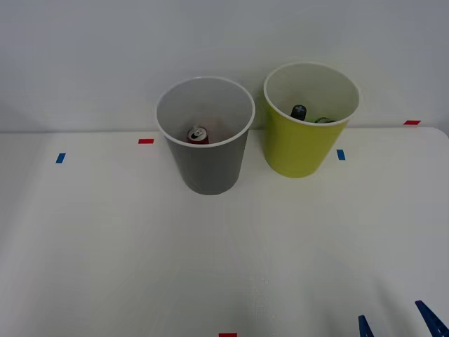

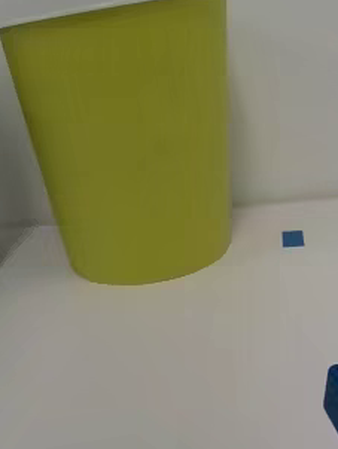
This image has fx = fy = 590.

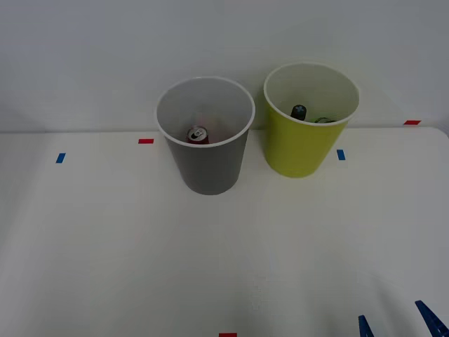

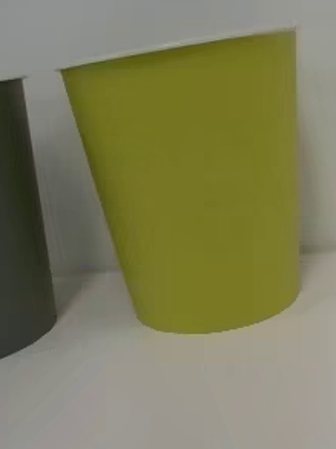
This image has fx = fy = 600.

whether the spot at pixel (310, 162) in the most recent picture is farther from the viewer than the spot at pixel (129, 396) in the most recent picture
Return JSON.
{"estimate": true}
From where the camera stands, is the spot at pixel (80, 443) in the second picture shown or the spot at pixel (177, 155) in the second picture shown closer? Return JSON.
{"estimate": "spot at pixel (80, 443) in the second picture shown"}
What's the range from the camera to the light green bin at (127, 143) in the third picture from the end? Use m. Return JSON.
{"estimate_m": 0.457}
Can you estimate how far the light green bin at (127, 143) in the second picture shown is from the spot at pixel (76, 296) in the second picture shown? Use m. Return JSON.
{"estimate_m": 0.143}
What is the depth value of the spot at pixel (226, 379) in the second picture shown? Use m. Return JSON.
{"estimate_m": 0.366}
